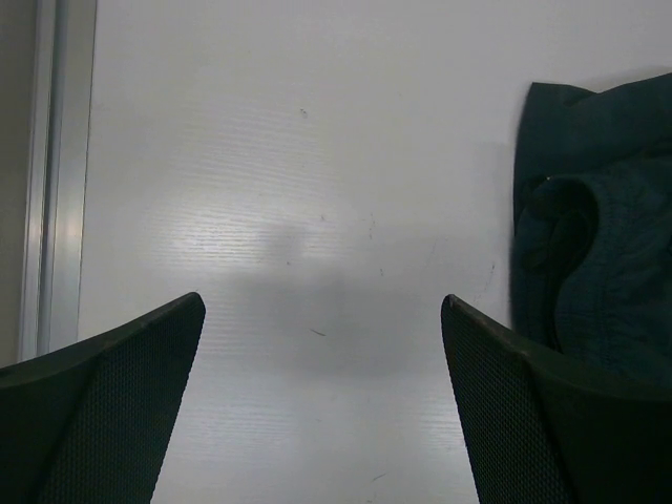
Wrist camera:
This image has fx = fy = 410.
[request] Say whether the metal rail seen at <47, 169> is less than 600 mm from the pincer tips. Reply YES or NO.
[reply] YES
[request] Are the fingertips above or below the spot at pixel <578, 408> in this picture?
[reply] above
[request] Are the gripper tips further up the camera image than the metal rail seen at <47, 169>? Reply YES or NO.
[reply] NO
